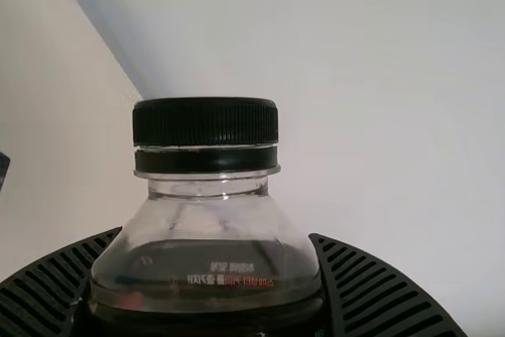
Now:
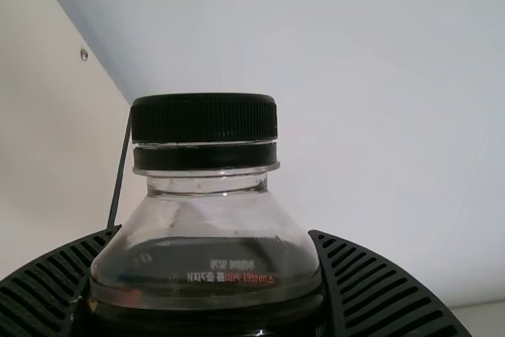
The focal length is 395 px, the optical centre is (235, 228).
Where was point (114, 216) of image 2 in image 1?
hidden
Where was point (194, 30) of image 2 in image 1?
[240, 77]
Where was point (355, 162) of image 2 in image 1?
[401, 191]
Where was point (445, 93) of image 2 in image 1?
[492, 118]
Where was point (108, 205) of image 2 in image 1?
hidden
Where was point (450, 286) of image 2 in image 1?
out of view
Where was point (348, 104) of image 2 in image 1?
[392, 135]
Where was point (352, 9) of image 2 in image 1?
[394, 47]
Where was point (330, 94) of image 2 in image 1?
[373, 126]
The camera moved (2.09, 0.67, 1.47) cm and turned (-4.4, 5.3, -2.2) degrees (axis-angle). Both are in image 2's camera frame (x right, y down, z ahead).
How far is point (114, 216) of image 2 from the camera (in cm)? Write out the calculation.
Same point in image 1: hidden, so can't triangulate
Depth by eye ≈ 64.5 cm
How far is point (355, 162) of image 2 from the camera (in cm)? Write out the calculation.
Same point in image 1: (401, 191)
Lens distortion: small
Without the rotation = (401, 191) rotated by (4.4, -5.3, 2.2) degrees = (363, 167)
Disparity in x = 363 - 355 = 8 px, too small to triangulate
Depth by eye ≈ 72.6 cm
